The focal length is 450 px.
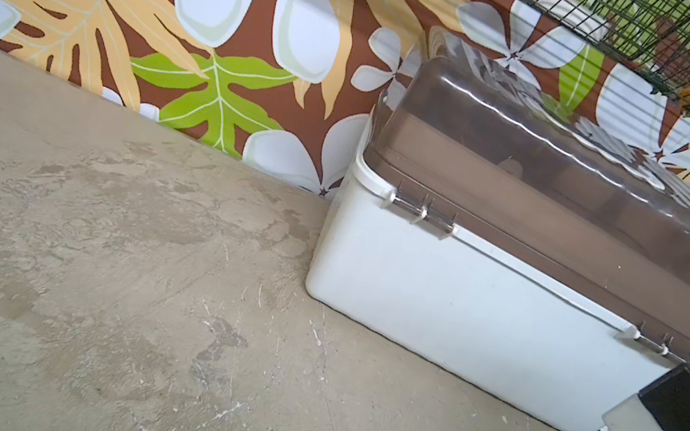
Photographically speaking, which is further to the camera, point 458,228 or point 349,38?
point 349,38

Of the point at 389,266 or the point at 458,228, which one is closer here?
the point at 458,228

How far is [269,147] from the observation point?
22.66 inches

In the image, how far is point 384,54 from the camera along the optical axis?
20.48 inches

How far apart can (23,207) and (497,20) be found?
483 millimetres

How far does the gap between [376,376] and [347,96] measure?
307 millimetres

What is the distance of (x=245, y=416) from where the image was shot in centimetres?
29.5

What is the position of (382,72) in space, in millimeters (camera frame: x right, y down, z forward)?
(40, -153, 531)

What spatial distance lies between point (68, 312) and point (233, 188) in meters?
0.23

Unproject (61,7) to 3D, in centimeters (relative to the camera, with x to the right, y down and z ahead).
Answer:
(-31.3, -21.2, 48.6)

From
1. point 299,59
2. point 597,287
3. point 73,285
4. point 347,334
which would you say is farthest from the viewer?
point 299,59

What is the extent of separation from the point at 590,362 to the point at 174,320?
1.126ft

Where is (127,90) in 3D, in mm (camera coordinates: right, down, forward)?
(-263, -140, 533)

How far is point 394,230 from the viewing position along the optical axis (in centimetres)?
35.6

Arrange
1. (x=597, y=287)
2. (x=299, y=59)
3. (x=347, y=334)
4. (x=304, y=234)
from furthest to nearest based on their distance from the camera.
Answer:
(x=299, y=59)
(x=304, y=234)
(x=347, y=334)
(x=597, y=287)

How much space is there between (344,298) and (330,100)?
246 mm

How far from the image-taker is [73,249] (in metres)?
0.33

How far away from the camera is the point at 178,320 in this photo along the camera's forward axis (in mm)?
326

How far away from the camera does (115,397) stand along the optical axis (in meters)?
0.26

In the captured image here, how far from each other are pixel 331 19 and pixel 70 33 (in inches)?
11.60

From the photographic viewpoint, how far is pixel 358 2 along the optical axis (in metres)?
0.49

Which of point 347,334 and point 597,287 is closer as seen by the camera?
point 597,287

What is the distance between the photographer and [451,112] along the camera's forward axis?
1.066 feet
